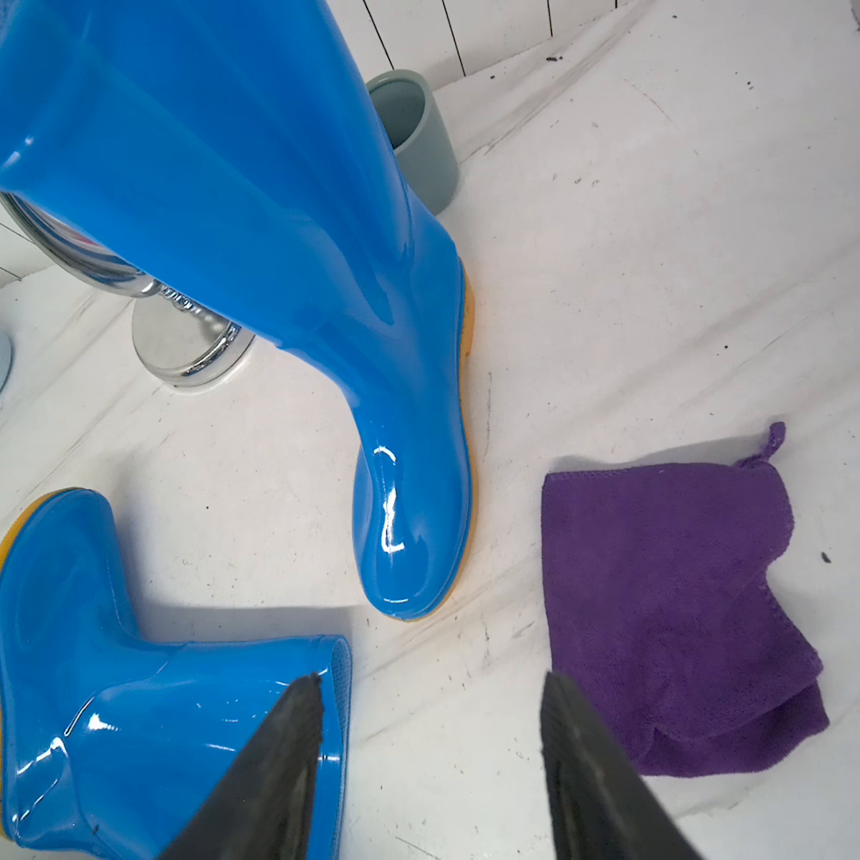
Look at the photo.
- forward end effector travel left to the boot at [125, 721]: 15.5 centimeters
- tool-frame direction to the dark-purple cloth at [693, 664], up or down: down
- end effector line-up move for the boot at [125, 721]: 21.8 centimeters to the left, 23.9 centimeters down
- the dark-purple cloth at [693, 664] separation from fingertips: 20.7 centimeters
